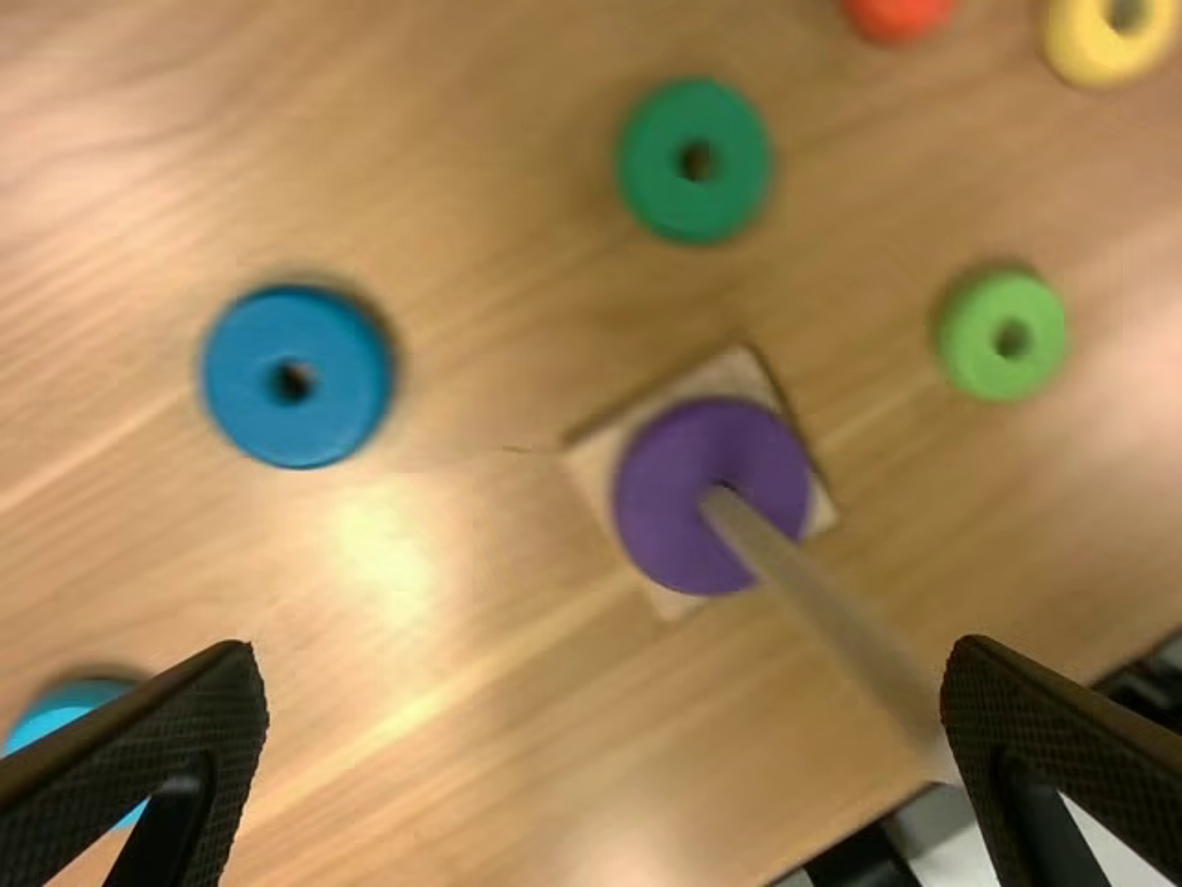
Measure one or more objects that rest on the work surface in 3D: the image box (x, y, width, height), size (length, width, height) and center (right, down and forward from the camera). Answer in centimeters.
- dark green ring: [617, 79, 155, 165]; [5.5, 5.4, 2.0]; [3.6, -10.3, 26.6] cm
- blue ring: [201, 285, 194, 184]; [6.4, 6.2, 1.9]; [-10.5, -2.5, 26.6] cm

